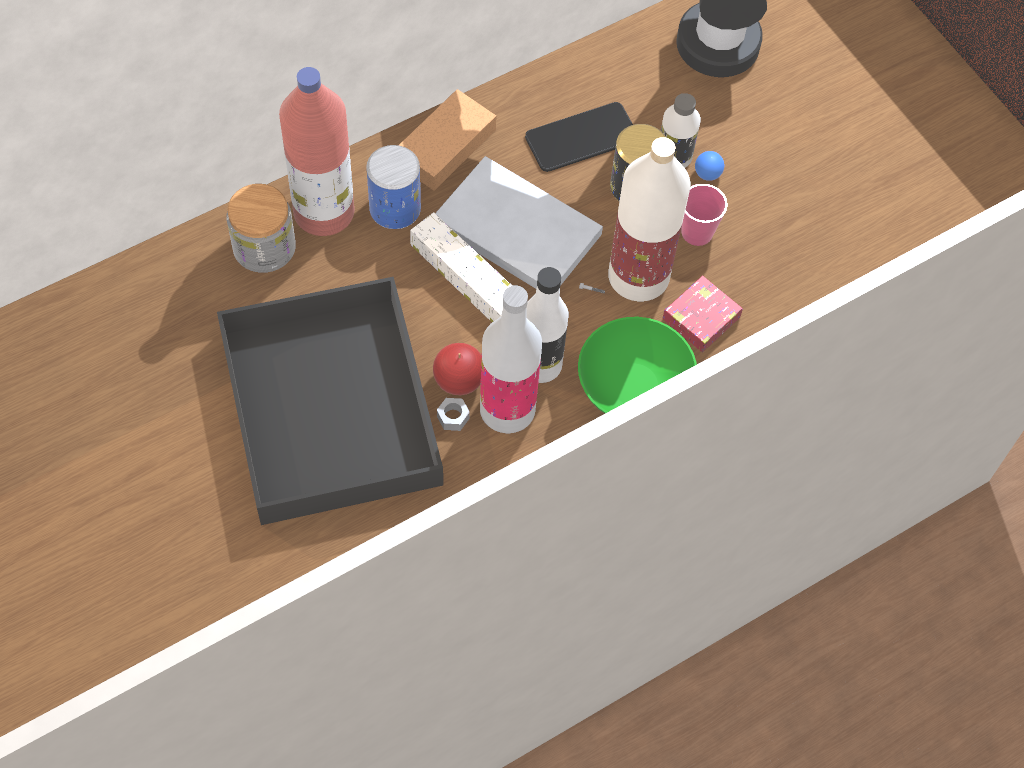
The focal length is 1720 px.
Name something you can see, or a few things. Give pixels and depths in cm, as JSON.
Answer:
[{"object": "bottle", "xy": [317, 156], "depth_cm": 228.0}]

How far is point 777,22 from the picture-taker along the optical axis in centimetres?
266.1

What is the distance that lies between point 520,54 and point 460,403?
3.491 ft

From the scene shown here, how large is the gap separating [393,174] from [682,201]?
417mm

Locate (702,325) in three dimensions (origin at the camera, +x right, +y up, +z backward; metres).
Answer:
(0.264, 0.081, -2.375)

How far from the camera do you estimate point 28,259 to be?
2.86m

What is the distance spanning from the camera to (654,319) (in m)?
2.41

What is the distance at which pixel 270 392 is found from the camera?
233.2 centimetres

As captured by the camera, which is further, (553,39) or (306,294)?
(553,39)

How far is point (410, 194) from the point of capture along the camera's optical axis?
7.859 ft

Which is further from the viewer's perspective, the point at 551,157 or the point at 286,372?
the point at 551,157

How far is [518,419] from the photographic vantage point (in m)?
2.29

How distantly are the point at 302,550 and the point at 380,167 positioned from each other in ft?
1.79

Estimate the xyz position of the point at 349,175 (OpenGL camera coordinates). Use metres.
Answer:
(-0.225, 0.289, -2.376)

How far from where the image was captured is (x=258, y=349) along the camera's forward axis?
92.97 inches

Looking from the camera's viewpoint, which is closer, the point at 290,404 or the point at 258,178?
the point at 290,404

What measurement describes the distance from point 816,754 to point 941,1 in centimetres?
127.8

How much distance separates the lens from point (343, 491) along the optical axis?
221.6 cm
